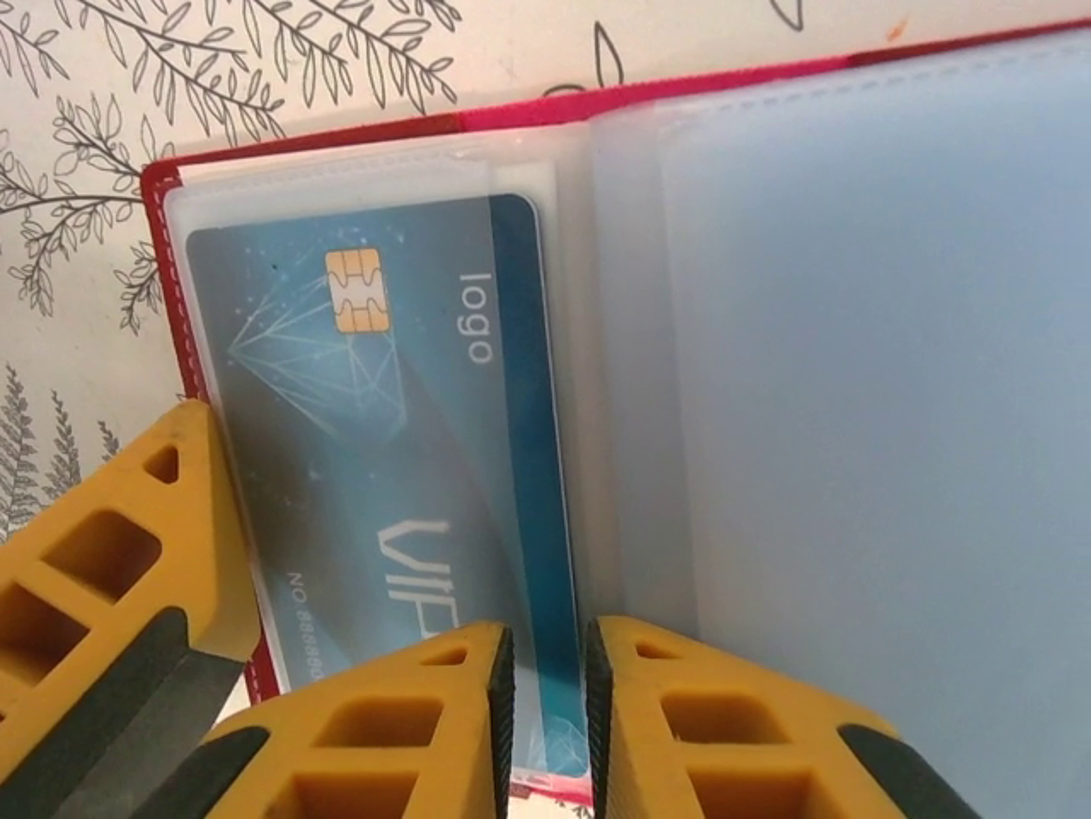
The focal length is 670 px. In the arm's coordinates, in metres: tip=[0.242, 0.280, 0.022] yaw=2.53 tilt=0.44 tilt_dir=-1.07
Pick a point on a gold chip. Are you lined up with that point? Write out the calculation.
Gold chip: pixel (358, 292)
Where the gripper would land: (561, 637)
Gap right in the picture ≈ -0.027 m
Gap up in the picture ≈ 0.048 m
Picture right, in the arm's axes = (cos(yaw), sin(yaw)) = (cos(2.53), sin(2.53)) = (-0.819, 0.574)
Picture up, in the arm's axes = (-sin(yaw), cos(yaw)) = (-0.574, -0.819)
Move = gap right × picture right + gap up × picture up = -0.027 × (-0.819, 0.574) + 0.048 × (-0.574, -0.819) = (-0.005, -0.055) m
New position = tip + move = (0.242, 0.280) + (-0.005, -0.055) = (0.237, 0.225) m
Length of the move = √((-0.005)² + (-0.055)²) = 0.055 m
Lined up (within 0.02 m)? 0.055 ≥ 0.02, so no
